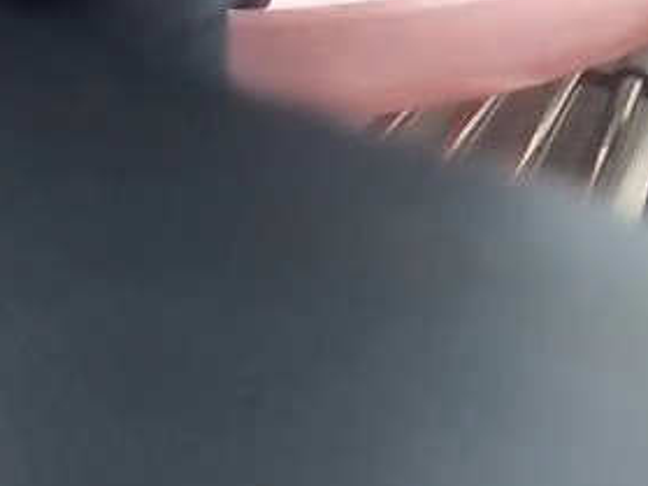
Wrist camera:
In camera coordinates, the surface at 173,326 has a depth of 0.035 m.
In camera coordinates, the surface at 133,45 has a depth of 0.058 m.
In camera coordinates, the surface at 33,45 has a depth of 0.043 m.
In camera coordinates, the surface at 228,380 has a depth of 0.035 m.
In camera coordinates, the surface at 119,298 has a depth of 0.035 m.
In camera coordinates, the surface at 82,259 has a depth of 0.036 m.
